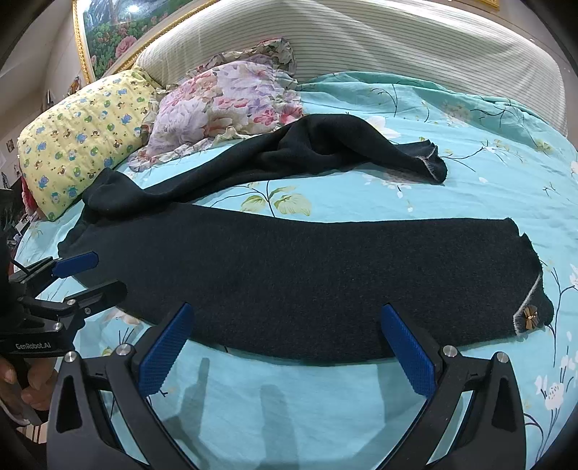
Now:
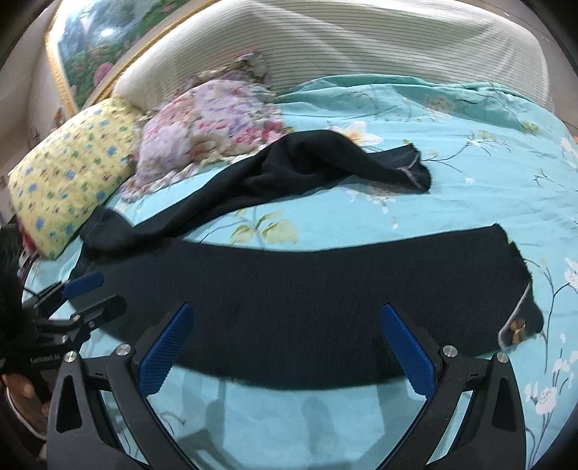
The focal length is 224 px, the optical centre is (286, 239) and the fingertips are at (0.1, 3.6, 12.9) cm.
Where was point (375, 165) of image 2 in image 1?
[393, 152]
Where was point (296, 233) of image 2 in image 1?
[309, 206]
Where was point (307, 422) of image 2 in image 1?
[306, 402]
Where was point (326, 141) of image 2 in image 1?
[347, 124]
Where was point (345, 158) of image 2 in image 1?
[364, 143]
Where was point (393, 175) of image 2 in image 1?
[410, 163]
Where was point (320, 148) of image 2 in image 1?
[341, 131]
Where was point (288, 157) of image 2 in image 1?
[308, 136]
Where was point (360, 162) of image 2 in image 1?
[379, 148]
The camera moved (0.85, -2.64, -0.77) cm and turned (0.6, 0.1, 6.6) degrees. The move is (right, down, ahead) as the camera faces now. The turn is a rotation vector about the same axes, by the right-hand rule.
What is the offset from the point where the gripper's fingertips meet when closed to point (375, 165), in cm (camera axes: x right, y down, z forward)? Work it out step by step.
Same point in image 1: (393, 152)
Lens distortion: too large to triangulate
Depth by eye ≈ 22.7 cm
Right of the camera ≈ 9.9 cm
Down from the camera ≈ -8.3 cm
From the fingertips = (right, down, depth) − fingertips = (9.9, -8.3, 22.7) − (0.1, 3.6, 12.9) = (9.8, -11.9, 9.8) cm
Between the fingers? no
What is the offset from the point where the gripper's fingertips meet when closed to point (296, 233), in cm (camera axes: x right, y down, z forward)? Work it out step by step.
Same point in image 1: (309, 206)
Lens distortion: small
Without the rotation = (309, 206) rotated by (-0.6, -0.1, -6.6) degrees = (305, 206)
Disparity in y = 206 − 233 = -27 px
Pixels from centre = 206 − 239 = -33 px
Depth = (focal length × move down − pixels from centre × move ahead) / disparity = (224 × (-2.64) − (-33) × (-0.77)) / (-27) = (-591.36 − 25.41) / (-27) = -616.77 / (-27) = 22.8 cm
Right of the camera = (x − centre x) × depth / focal length = (296 − 286) × 22.8 / 224 = 1.0 cm
Down from the camera = (y − centre y) × depth / focal length = (233 − 239) × 22.8 / 224 = -0.6 cm
From the fingertips = (right, down, depth) − fingertips = (1.0, -0.6, 22.8) − (0.1, 3.6, 12.9) = (0.9, -4.2, 9.9) cm
Between the fingers? no
